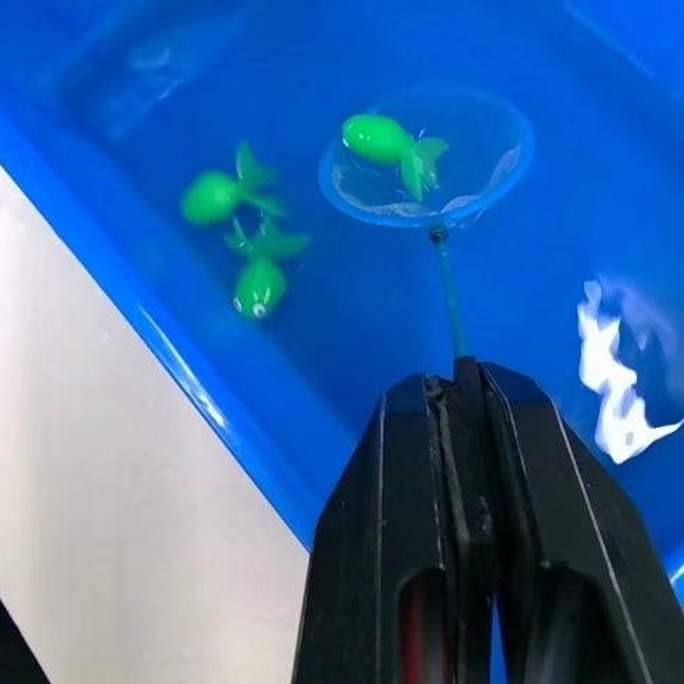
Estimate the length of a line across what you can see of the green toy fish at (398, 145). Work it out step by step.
True span ~ 3.2 cm
Edges: (358, 116), (437, 174)
Span in the image = sqrt((437 - 358)**2 + (174 - 116)**2) = 98 px
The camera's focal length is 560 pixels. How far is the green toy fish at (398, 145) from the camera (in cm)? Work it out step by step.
Distance = focal length * true span / span in the image = 560 * 3.2 / 98 = 18.3 cm
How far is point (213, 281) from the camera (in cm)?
19.1
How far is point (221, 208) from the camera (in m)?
0.19
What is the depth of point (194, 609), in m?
0.21
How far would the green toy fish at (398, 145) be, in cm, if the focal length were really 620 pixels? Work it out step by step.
Distance = focal length * true span / span in the image = 620 * 3.2 / 98 = 20.2 cm
